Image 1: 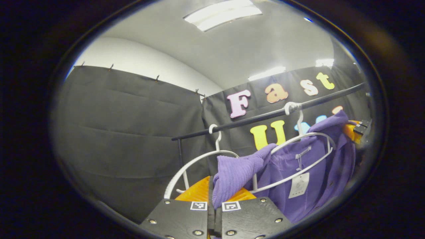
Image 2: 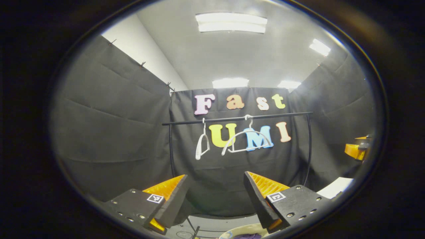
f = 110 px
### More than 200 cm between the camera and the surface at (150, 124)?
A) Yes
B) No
B

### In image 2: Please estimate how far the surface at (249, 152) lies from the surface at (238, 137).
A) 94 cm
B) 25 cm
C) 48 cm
B

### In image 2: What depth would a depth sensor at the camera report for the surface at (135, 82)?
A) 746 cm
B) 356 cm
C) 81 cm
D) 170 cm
C

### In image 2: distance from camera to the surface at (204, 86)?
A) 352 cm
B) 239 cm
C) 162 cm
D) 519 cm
A

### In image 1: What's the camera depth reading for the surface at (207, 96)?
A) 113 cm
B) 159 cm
B

